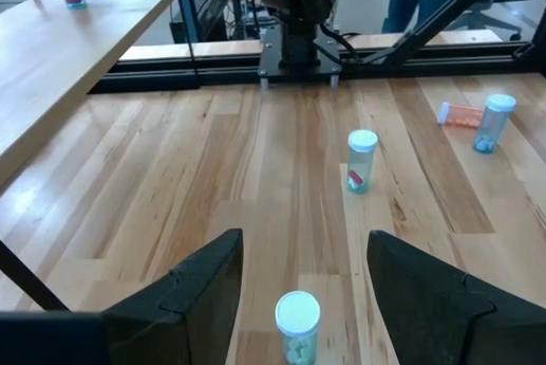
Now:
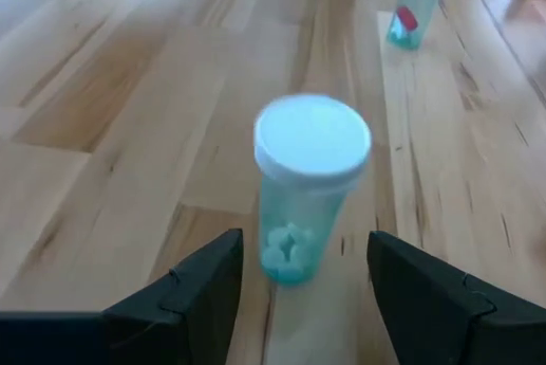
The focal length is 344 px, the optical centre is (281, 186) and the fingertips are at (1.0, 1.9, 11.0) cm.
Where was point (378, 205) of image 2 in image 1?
[346, 314]
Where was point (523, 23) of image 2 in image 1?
[437, 154]
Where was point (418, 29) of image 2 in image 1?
[364, 182]
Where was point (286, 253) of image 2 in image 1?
[299, 352]
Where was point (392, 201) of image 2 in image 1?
[353, 311]
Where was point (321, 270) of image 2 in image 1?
[317, 359]
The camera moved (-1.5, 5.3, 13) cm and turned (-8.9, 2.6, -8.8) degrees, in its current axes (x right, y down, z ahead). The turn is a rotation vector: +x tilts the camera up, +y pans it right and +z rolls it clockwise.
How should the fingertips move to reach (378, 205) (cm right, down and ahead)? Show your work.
In image 1: (346, 314)
Lens distortion: small
With the camera's turn undone = (346, 314) rotated by (8.9, -2.6, 8.8) degrees = (312, 262)
Disparity in x = 312 - 378 = -66 px
Pixels from centre = 312 - 281 = 31 px
Depth = (focal length * move right - pixels from centre * move ahead) / disparity = (344 * (-1.5) - 31 * 13) / (-66) = (-516 - 403) / (-66) = -919 / (-66) = 13.9 cm
Right of the camera = (x - centre x) * depth / focal length = (378 - 281) * 13.9 / 344 = 3.9 cm
Down from the camera = (y - centre y) * depth / focal length = (205 - 186) * 13.9 / 344 = 0.8 cm
Offset = (right, down, depth) - fingertips = (3.9, 0.8, 13.9) - (1.0, 1.9, 11.0) = (2.9, -1.1, 2.9) cm
Would closing now pinch that exact spot? no
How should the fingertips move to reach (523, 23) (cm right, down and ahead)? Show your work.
In image 1: (437, 154)
Lens distortion: small
With the camera's turn undone = (437, 154) rotated by (8.9, -2.6, 8.8) degrees = (429, 124)
Disparity in y = 124 - 23 = 101 px
Pixels from centre = 124 - 186 = -62 px
Depth = (focal length * move down - pixels from centre * move ahead) / disparity = (344 * 5.3 - (-62) * 13) / 101 = (1823.2 - (-806)) / 101 = 2629.2 / 101 = 26.0 cm
Right of the camera ≈ 18.6 cm
Down from the camera ≈ -12.5 cm
Offset = (right, down, depth) - fingertips = (18.6, -12.5, 26.0) - (1.0, 1.9, 11.0) = (17.6, -14.4, 15.0) cm
Would closing now pinch that exact spot? no
